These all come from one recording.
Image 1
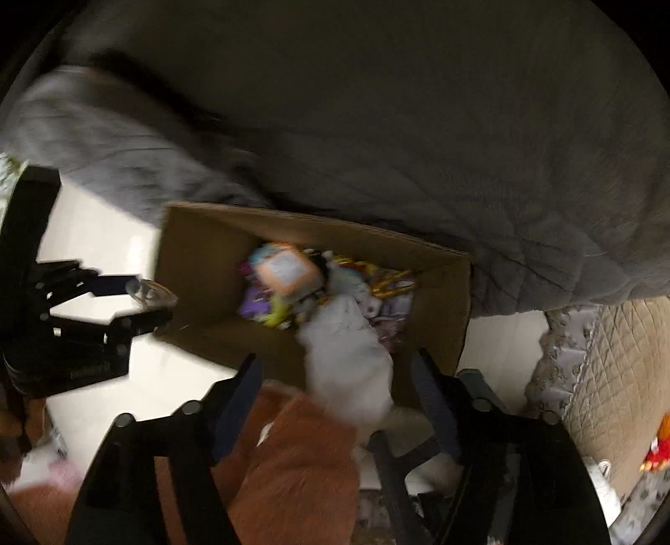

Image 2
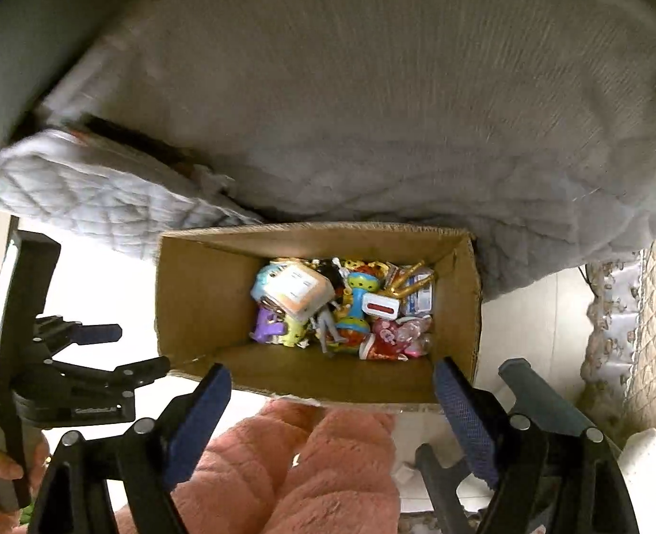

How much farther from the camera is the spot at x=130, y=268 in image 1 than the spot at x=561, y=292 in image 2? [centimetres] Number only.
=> 19
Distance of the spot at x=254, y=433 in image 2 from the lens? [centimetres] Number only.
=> 39
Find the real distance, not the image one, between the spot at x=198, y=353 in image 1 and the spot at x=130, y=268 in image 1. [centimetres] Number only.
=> 77
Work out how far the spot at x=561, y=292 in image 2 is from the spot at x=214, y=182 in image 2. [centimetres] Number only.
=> 75
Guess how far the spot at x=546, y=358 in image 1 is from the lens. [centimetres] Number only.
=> 52
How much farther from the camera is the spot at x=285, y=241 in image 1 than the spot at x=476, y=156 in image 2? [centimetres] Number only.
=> 34
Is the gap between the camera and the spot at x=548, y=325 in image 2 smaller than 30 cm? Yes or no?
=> no
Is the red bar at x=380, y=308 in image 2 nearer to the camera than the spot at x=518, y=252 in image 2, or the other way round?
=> spot at x=518, y=252 in image 2
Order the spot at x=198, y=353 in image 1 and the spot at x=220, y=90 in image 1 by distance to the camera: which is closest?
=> spot at x=220, y=90 in image 1
